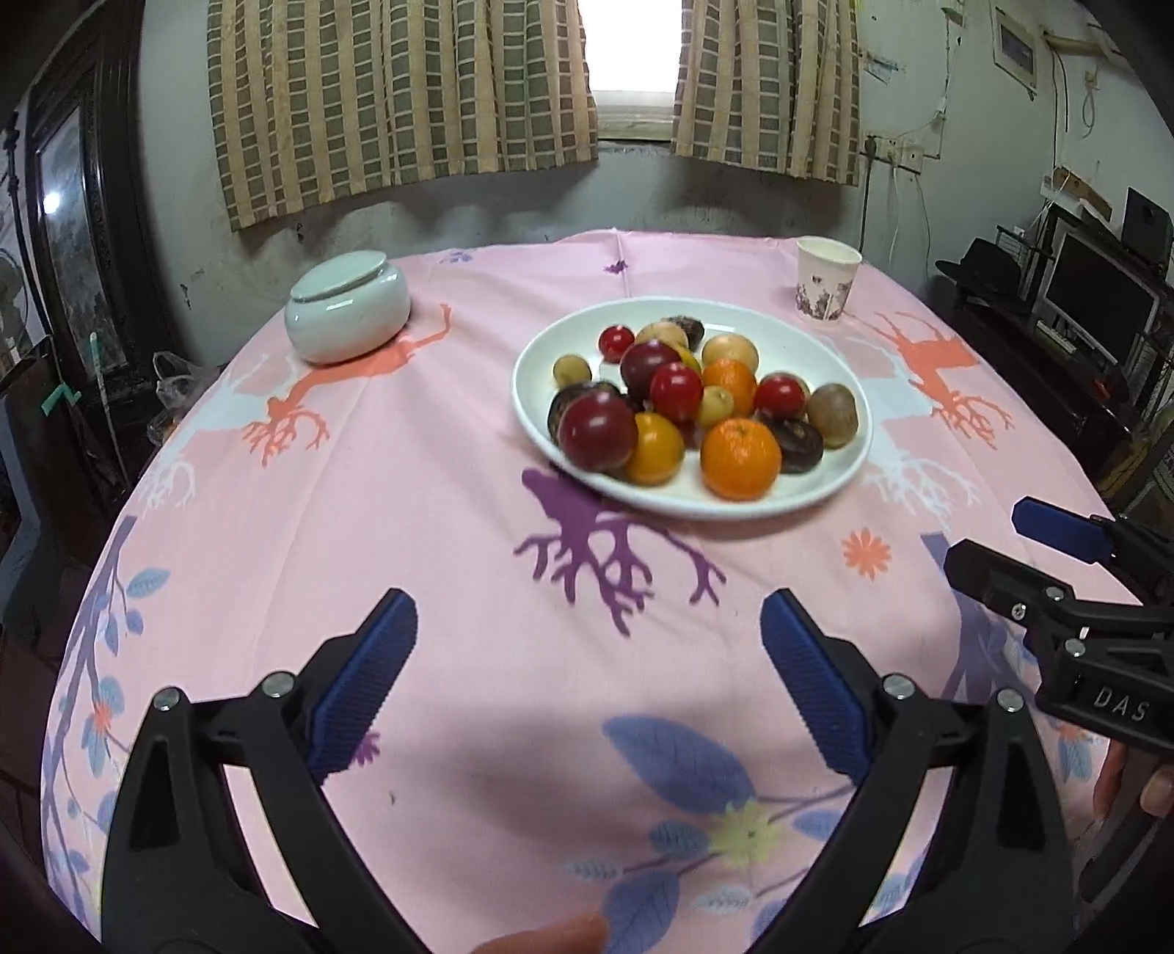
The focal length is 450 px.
Judging by the image, how wide do you think the red tomato seen at 679,389 is?
A: 16 mm
B: 30 mm
B: 30 mm
Which is nearer in depth, the paper cup seen at 829,263 or the red tomato seen at 679,389?
A: the paper cup
B: the red tomato
B: the red tomato
Could you tell me how far apart the white plate seen at 784,349 and the red tomato seen at 679,389 really are?
A: 266 mm
B: 171 mm
B: 171 mm
